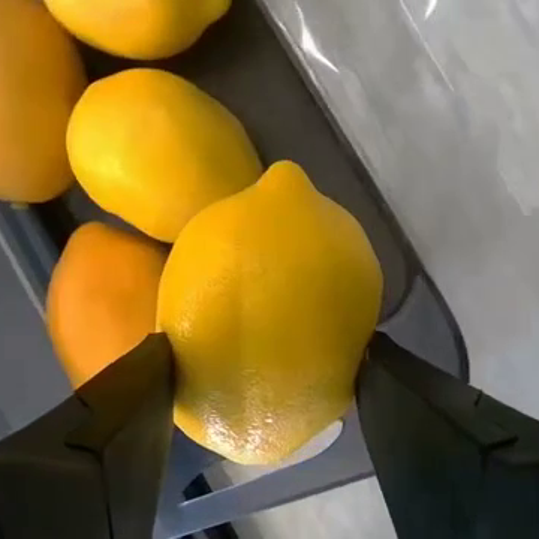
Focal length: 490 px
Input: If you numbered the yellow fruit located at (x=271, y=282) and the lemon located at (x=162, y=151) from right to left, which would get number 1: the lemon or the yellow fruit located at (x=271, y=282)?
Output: The yellow fruit.
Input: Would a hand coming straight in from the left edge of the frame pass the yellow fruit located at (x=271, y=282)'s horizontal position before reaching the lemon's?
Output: No.
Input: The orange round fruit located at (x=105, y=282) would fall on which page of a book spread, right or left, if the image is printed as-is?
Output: Left.
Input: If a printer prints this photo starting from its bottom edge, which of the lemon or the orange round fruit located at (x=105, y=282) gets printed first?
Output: The orange round fruit.
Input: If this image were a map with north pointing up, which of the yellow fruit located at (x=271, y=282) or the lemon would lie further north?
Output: The lemon.
